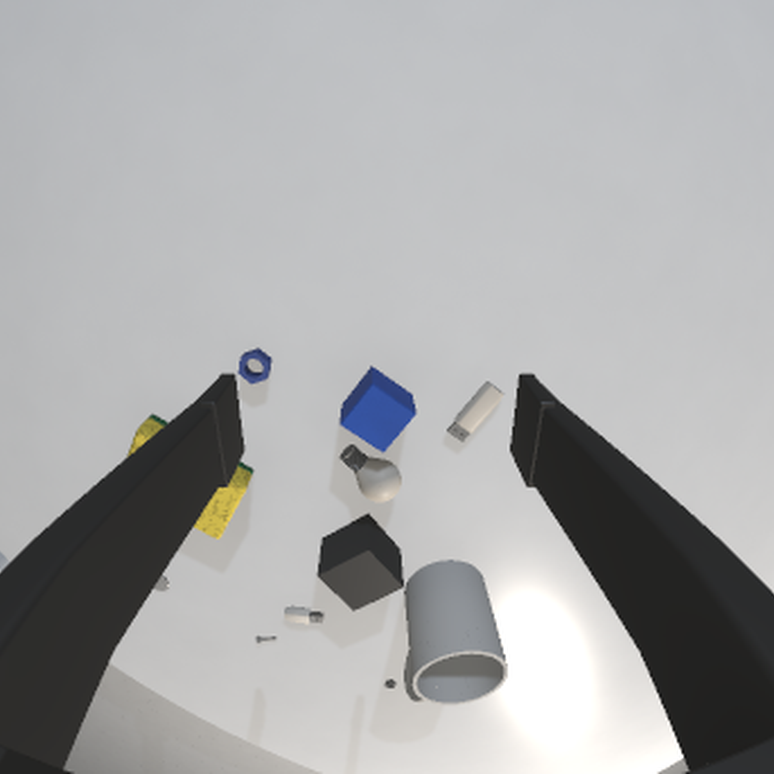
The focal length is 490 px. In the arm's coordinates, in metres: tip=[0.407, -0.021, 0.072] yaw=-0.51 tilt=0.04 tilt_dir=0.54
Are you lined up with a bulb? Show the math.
Bulb: pixel (373, 475)
Where the gripper would land: (372, 302)
Gap right in the picture ≈ 0.001 m
Gap up in the picture ≈ -0.108 m
Picture right, in the arm's axes = (cos(yaw), sin(yaw)) = (cos(-0.51), sin(-0.51)) = (0.873, -0.488)
Picture up, in the arm's axes = (-sin(yaw), cos(yaw)) = (0.488, 0.873)
Move = gap right * picture right + gap up * picture up = 0.001 * (0.873, -0.488) + (-0.108) * (0.488, 0.873) = (-0.052, -0.095) m
New position = tip + move = (0.407, -0.021) + (-0.052, -0.095) = (0.355, -0.116) m
Length of the move = sqrt((-0.052)^2 + (-0.095)^2) = 0.108 m
Lined up (within 0.02 m)? 0.108 >= 0.02, so no
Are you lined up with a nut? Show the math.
Nut: pixel (249, 373)
Where the gripper would land: (372, 302)
Gap right in the picture ≈ -0.079 m
Gap up in the picture ≈ -0.044 m
Picture right, in the arm's axes = (cos(yaw), sin(yaw)) = (cos(-0.51), sin(-0.51)) = (0.873, -0.488)
Picture up, in the arm's axes = (-sin(yaw), cos(yaw)) = (0.488, 0.873)
Move = gap right * picture right + gap up * picture up = -0.079 * (0.873, -0.488) + (-0.044) * (0.488, 0.873) = (-0.090, 0.000) m
New position = tip + move = (0.407, -0.021) + (-0.090, 0.000) = (0.317, -0.021) m
Length of the move = sqrt((-0.090)^2 + 0.000^2) = 0.090 m
Lined up (within 0.02 m)? 0.090 >= 0.02, so no
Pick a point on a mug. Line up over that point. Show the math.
Mug: pixel (450, 630)
Where the gripper would land: (372, 302)
Gap right in the picture ≈ 0.053 m
Gap up in the picture ≈ -0.207 m
Picture right, in the arm's axes = (cos(yaw), sin(yaw)) = (cos(-0.51), sin(-0.51)) = (0.873, -0.488)
Picture up, in the arm's axes = (-sin(yaw), cos(yaw)) = (0.488, 0.873)
Move = gap right * picture right + gap up * picture up = 0.053 * (0.873, -0.488) + (-0.207) * (0.488, 0.873) = (-0.055, -0.207) m
New position = tip + move = (0.407, -0.021) + (-0.055, -0.207) = (0.352, -0.228) m
Length of the move = sqrt((-0.055)^2 + (-0.207)^2) = 0.214 m
Lined up before moving (within 0.02 m)? 0.214 >= 0.02, so no
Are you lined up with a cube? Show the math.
Cube: pixel (377, 409)
Where the gripper would land: (372, 302)
Gap right in the picture ≈ 0.004 m
Gap up in the picture ≈ -0.058 m
Picture right, in the arm's axes = (cos(yaw), sin(yaw)) = (cos(-0.51), sin(-0.51)) = (0.873, -0.488)
Picture up, in the arm's axes = (-sin(yaw), cos(yaw)) = (0.488, 0.873)
Move = gap right * picture right + gap up * picture up = 0.004 * (0.873, -0.488) + (-0.058) * (0.488, 0.873) = (-0.025, -0.053) m
New position = tip + move = (0.407, -0.021) + (-0.025, -0.053) = (0.382, -0.074) m
Length of the move = sqrt((-0.025)^2 + (-0.053)^2) = 0.059 m
Lined up (within 0.02 m)? 0.059 >= 0.02, so no
